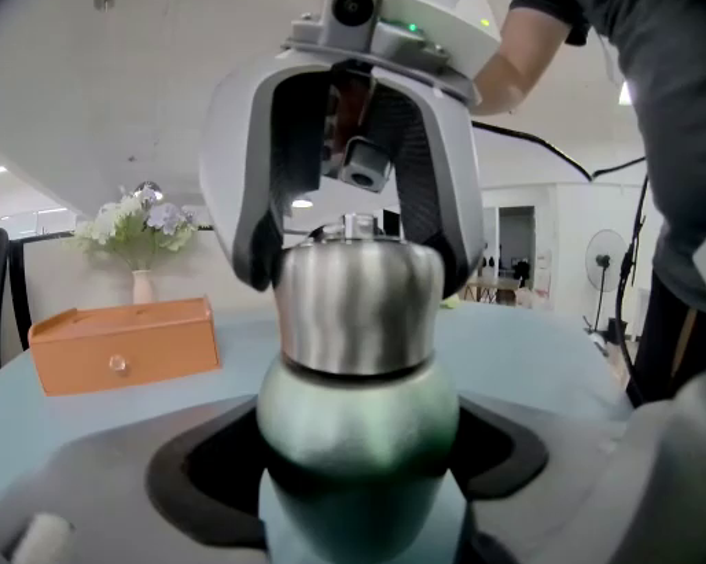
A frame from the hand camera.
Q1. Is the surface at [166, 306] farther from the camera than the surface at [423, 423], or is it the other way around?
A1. the surface at [166, 306]

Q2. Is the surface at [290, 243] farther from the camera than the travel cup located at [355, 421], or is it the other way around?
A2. the surface at [290, 243]

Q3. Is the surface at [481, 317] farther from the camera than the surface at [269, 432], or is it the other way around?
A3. the surface at [481, 317]

